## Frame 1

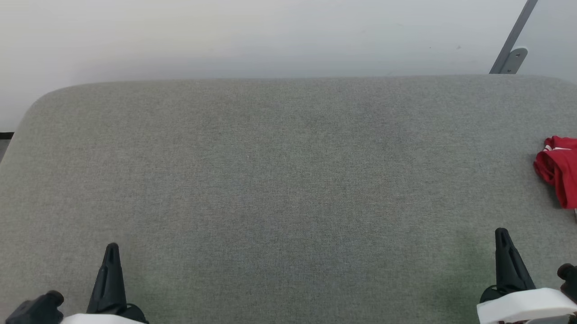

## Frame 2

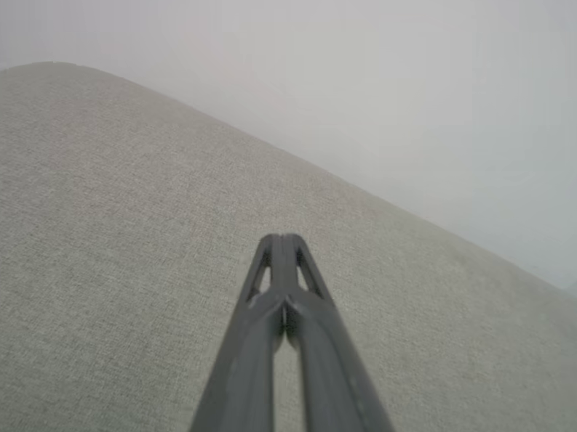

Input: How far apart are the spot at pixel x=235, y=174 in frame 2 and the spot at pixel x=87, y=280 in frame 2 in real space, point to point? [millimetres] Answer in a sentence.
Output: It's about 179 millimetres.
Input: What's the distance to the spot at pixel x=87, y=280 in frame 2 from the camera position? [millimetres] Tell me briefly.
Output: Maybe 208 millimetres.
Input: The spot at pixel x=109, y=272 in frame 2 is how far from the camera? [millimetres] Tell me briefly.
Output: Somewhere near 217 millimetres.
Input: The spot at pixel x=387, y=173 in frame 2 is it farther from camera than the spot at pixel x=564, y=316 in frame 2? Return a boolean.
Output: true
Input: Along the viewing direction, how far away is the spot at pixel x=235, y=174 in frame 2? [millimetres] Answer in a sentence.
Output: Its depth is about 355 millimetres.
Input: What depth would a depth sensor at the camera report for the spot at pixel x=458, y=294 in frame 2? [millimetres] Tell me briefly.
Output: 359 millimetres, roughly.
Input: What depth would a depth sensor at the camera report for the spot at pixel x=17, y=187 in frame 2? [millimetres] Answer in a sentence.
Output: It's about 238 millimetres away.
